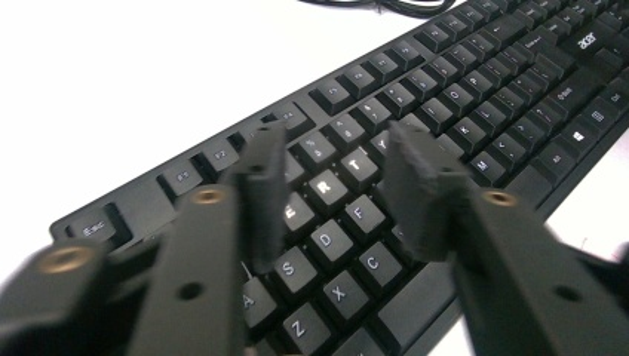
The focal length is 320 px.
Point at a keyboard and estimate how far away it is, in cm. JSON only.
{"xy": [503, 77], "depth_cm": 18.9}
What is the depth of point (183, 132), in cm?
17.3
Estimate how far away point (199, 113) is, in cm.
18.1
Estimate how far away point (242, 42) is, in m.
0.215
